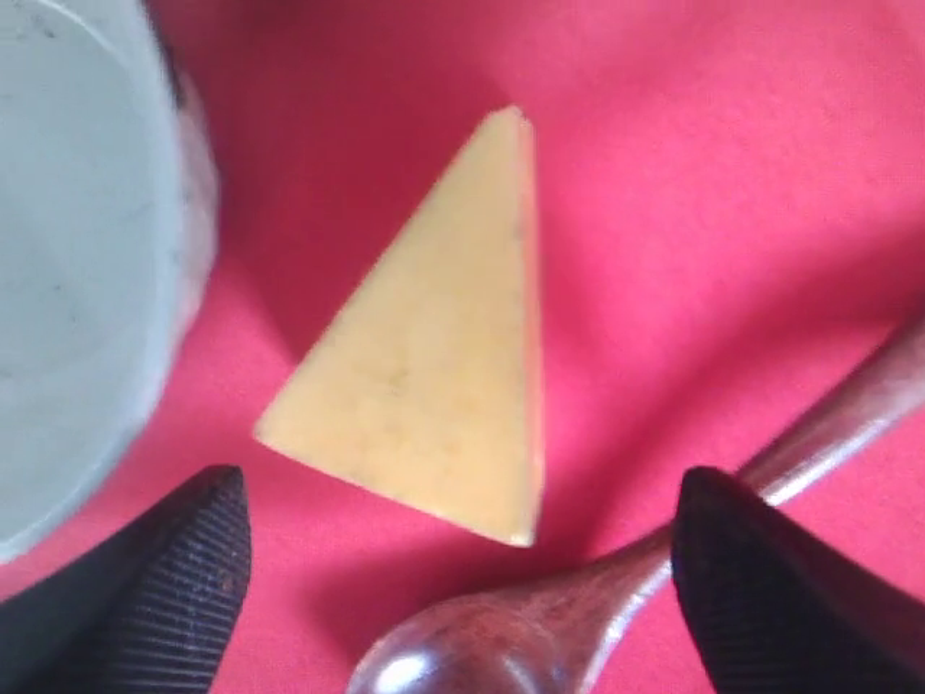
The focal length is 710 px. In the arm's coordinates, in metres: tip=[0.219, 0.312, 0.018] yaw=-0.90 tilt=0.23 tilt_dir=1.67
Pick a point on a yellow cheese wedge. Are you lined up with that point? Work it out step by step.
Yellow cheese wedge: at (412, 401)
Where the gripper would land: (468, 518)
Error right in the image ≈ -0.009 m
Error up in the image ≈ 0.020 m
Image right, in the arm's axes = (cos(yaw), sin(yaw)) = (cos(-0.90), sin(-0.90)) = (0.622, -0.783)
Image up, in the arm's axes = (-sin(yaw), cos(yaw)) = (0.783, 0.622)
Move = error right × image right + error up × image up = -0.009 × (0.622, -0.783) + 0.020 × (0.783, 0.622) = (0.010, 0.019) m
Goal = tip + move = (0.219, 0.312) + (0.010, 0.019) = (0.229, 0.331) m
Distance to move = √(0.010² + 0.019²) = 0.021 m
Lined up (within 0.02 m)? 0.021 ≥ 0.02, so no
